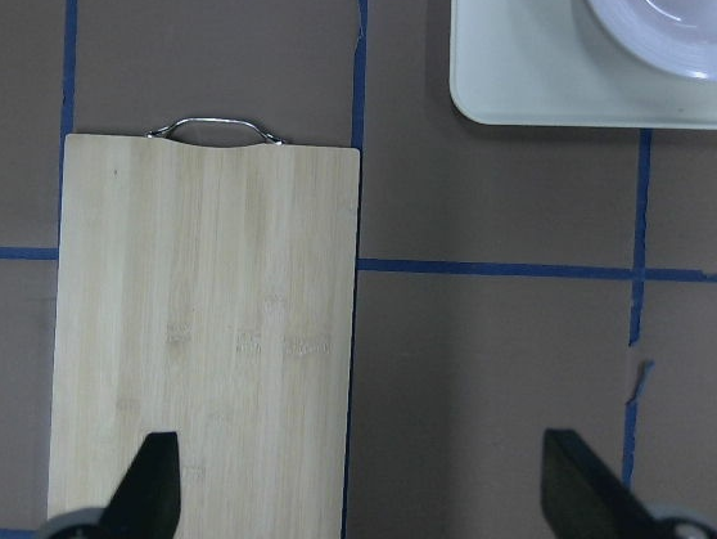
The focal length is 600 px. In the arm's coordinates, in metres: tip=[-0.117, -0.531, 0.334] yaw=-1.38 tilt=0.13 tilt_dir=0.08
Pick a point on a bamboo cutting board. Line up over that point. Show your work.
Bamboo cutting board: at (207, 274)
Going straight down, the gripper lands at: (323, 310)
Error right in the image ≈ -0.095 m
Error up in the image ≈ 0.032 m
Image right, in the arm's axes = (cos(yaw), sin(yaw)) = (cos(-1.38), sin(-1.38)) = (0.190, -0.982)
Image up, in the arm's axes = (-sin(yaw), cos(yaw)) = (0.982, 0.190)
Move = error right · image right + error up · image up = -0.095 · (0.190, -0.982) + 0.032 · (0.982, 0.190) = (0.013, 0.099) m
Goal = tip + move = (-0.117, -0.531) + (0.013, 0.099) = (-0.104, -0.432) m
Length of the move = √(0.013² + 0.099²) = 0.100 m
Lined up to begin with (within 0.02 m)? 0.100 ≥ 0.02, so no
